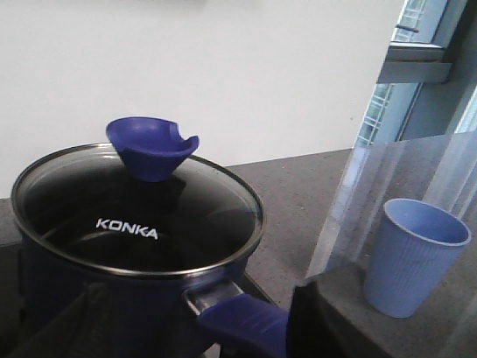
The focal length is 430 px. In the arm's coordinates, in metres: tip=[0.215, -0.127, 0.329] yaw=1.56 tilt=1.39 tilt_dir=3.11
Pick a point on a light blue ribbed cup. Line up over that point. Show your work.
Light blue ribbed cup: pixel (419, 241)
Spot straight below the gripper: below the image
Gap right in the image ≈ 0.219 m
Gap up in the image ≈ 0.236 m
Image right, in the arm's axes = (cos(yaw), sin(yaw)) = (cos(1.56), sin(1.56)) = (0.011, 1.000)
Image up, in the arm's axes = (-sin(yaw), cos(yaw)) = (-1.000, 0.011)
Move = gap right × image right + gap up × image up = 0.219 × (0.011, 1.000) + 0.236 × (-1.000, 0.011) = (-0.234, 0.222) m
Target = tip + move = (0.215, -0.127) + (-0.234, 0.222) = (-0.019, 0.095) m
Distance to move = √((-0.234)² + 0.222²) = 0.323 m
Lined up to begin with (within 0.02 m)? 0.323 ≥ 0.02, so no
